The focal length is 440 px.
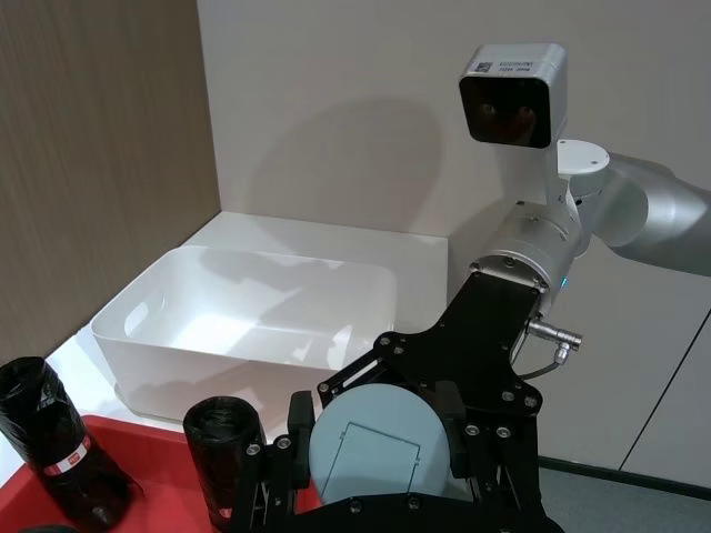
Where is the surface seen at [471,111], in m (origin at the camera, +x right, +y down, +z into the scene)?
(0.057, -0.075, 0.219)

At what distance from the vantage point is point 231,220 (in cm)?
90.6

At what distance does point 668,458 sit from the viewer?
1044 mm

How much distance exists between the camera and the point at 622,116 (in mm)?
720

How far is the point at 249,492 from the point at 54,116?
549mm

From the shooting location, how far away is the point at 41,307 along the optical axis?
53.1cm

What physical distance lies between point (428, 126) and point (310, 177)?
24.8 cm

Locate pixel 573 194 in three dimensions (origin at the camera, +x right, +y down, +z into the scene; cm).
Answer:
(15.6, -4.7, 31.4)

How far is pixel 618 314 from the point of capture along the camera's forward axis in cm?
88.9

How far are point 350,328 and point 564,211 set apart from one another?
36.0 centimetres

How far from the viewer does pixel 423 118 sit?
30.67 inches

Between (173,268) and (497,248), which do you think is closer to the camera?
(497,248)

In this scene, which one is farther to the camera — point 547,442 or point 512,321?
point 547,442

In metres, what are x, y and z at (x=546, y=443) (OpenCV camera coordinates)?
(0.472, 0.458, 1.086)

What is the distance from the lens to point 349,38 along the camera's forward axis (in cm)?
73.9

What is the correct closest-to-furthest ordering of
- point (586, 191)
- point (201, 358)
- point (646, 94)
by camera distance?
point (586, 191) → point (201, 358) → point (646, 94)

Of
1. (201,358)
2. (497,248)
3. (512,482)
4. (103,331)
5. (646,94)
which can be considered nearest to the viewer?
(512,482)

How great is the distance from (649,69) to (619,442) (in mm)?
841

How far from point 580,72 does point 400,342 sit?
67.1 centimetres

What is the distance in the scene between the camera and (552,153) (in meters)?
0.23

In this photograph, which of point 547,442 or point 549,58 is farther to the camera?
point 547,442

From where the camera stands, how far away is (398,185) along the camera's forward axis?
0.85 metres

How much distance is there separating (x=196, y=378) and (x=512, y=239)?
1.036ft
